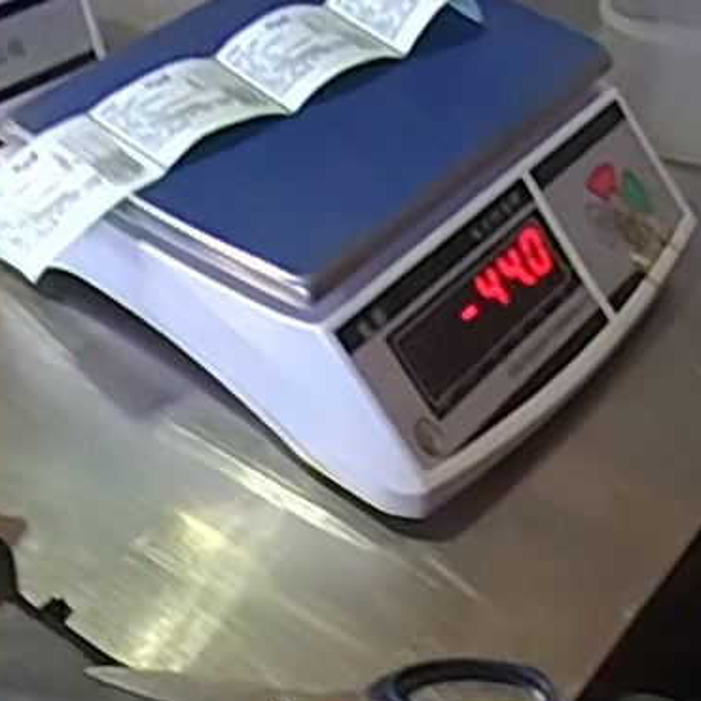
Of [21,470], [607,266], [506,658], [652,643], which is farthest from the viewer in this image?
[652,643]

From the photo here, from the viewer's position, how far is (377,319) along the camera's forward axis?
51.7cm

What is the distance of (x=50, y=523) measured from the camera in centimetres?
51.5

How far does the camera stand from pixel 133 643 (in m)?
0.474

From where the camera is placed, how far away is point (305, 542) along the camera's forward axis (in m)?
0.527

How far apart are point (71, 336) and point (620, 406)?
293mm

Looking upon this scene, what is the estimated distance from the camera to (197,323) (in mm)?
540

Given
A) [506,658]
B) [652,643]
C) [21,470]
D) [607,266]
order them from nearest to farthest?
1. [506,658]
2. [21,470]
3. [607,266]
4. [652,643]

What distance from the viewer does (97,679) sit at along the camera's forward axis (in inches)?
17.69

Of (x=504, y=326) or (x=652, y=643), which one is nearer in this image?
(x=504, y=326)

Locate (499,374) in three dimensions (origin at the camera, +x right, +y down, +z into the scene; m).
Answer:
(0.071, 0.012, 0.556)

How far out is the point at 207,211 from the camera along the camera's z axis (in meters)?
0.519

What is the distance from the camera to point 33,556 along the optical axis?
1.643 feet

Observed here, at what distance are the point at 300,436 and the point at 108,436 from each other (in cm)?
10.3

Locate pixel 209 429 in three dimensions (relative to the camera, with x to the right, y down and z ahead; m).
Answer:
(-0.072, 0.040, 0.572)

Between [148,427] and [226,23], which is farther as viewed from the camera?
[226,23]

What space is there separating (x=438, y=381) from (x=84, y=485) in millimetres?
176

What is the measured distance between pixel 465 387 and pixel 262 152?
5.92 inches

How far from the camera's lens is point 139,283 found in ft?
1.799

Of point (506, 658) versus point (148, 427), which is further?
point (148, 427)

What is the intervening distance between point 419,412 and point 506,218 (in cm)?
12.2

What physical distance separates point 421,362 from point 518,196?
4.58 inches

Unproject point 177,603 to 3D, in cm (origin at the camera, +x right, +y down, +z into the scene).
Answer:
(-7.7, 11.3, 49.3)
